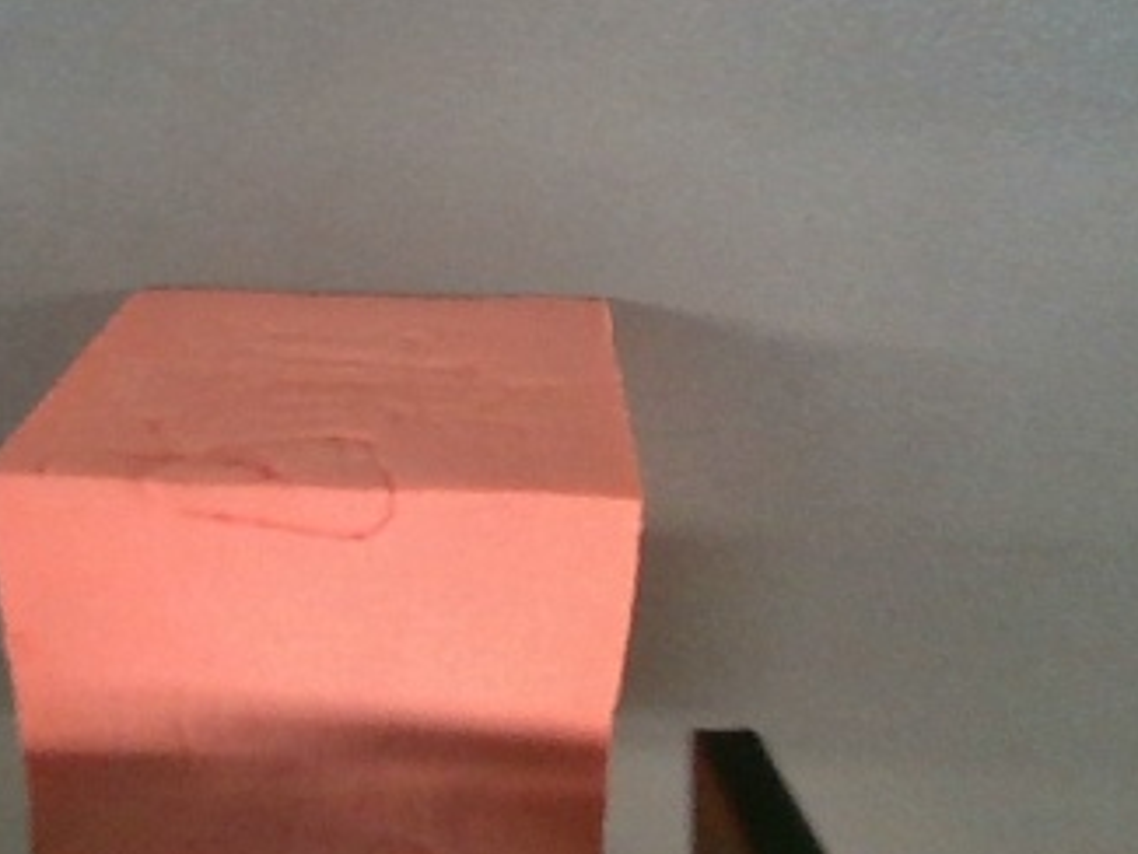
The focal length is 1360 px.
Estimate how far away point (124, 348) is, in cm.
16.7
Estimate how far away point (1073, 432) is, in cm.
17.8
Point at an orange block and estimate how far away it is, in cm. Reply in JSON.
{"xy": [313, 540], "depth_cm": 13.1}
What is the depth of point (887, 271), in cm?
17.5
